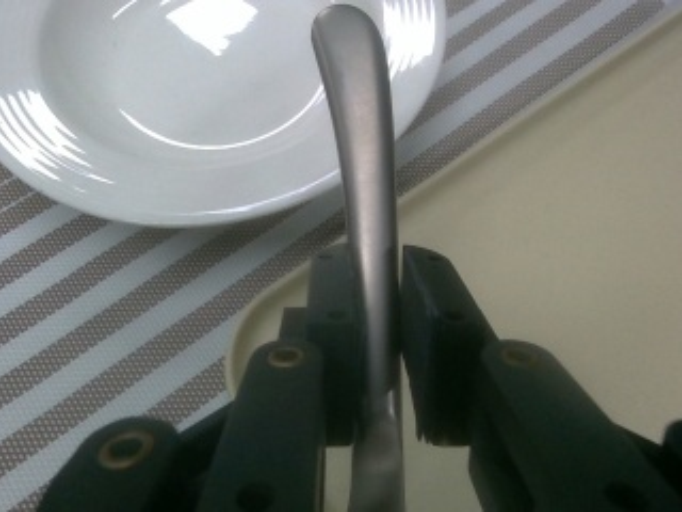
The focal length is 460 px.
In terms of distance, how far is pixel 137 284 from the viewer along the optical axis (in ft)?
0.627

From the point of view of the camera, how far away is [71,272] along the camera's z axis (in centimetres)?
19.2

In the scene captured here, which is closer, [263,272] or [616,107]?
[263,272]

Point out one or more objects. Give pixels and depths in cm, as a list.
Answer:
- plate (82, 118): 19.8 cm
- metal handle (361, 161): 9.5 cm

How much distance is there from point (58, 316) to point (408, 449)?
0.148 metres

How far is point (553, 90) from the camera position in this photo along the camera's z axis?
23.1cm

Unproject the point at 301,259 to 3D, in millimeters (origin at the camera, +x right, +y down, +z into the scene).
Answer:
(-17, 1, 199)

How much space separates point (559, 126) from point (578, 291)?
8.1 centimetres

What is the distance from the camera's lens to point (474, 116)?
8.83 inches

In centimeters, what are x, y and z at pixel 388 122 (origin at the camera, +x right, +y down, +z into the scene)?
(1.0, -2.8, 9.9)

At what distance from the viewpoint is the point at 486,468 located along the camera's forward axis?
2.78 inches

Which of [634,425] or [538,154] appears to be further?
[538,154]

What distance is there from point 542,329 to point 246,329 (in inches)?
4.70

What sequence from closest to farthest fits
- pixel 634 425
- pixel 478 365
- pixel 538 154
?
pixel 478 365
pixel 634 425
pixel 538 154

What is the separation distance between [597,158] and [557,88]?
0.042 meters

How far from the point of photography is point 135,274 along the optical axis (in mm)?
193

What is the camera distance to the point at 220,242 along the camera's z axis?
0.199 meters

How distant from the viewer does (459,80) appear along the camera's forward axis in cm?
23.1
